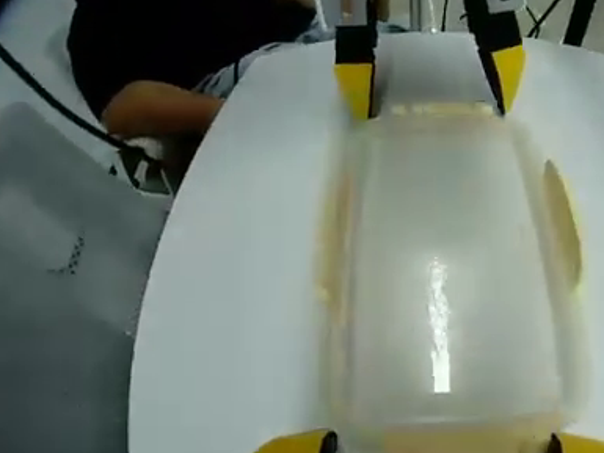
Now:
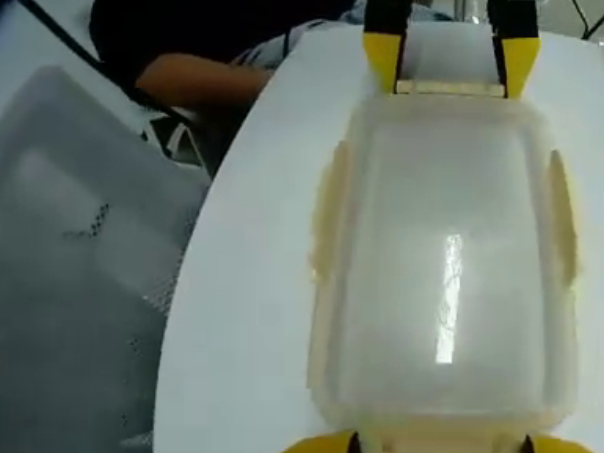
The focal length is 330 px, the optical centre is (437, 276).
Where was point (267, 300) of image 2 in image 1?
[226, 316]
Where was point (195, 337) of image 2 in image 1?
[163, 358]
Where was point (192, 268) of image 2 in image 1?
[157, 292]
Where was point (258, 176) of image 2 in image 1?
[213, 199]
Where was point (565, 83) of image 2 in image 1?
hidden
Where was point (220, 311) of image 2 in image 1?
[184, 330]
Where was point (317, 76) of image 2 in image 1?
[267, 98]
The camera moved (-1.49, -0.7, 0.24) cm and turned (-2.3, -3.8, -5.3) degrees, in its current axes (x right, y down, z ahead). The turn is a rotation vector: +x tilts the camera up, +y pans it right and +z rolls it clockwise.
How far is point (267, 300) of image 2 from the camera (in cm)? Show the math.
Same point in image 1: (226, 316)
Lens distortion: too large to triangulate
Estimated depth ~ 14.5 cm
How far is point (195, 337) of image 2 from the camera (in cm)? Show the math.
Same point in image 1: (163, 358)
Lens distortion: too large to triangulate
Estimated depth ~ 13.8 cm
